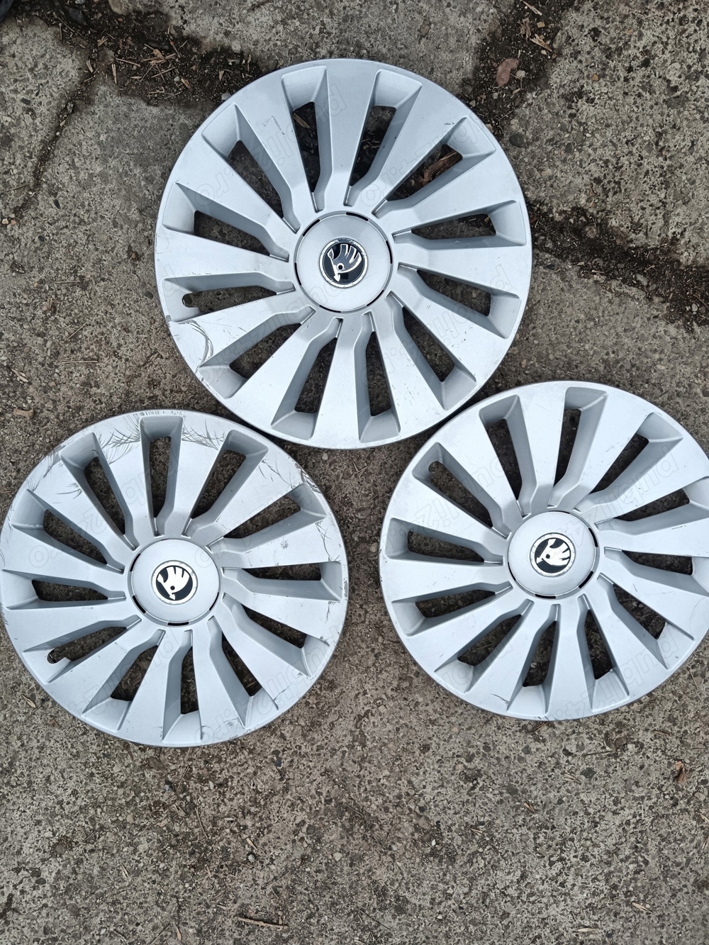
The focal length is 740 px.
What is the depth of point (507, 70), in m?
0.821
